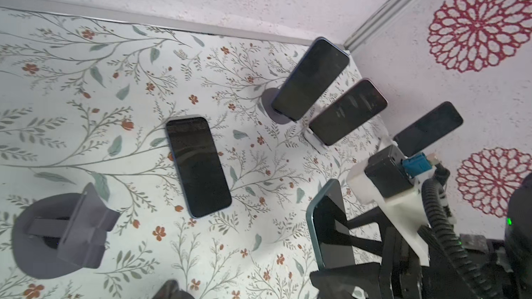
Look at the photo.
How wide must the gripper open to fit around the phone @ (191, 141)?
Options: 1.1 cm | 6.7 cm | 2.0 cm | 3.7 cm
6.7 cm
Longest visible extent of the phone @ (191, 141)?
Options: 5.0 cm | 2.9 cm | 8.5 cm | 14.5 cm
14.5 cm
How far away does the phone @ (191, 141) sit from the point where this was shot?
Options: 37.4 cm | 21.5 cm | 65.1 cm
37.4 cm
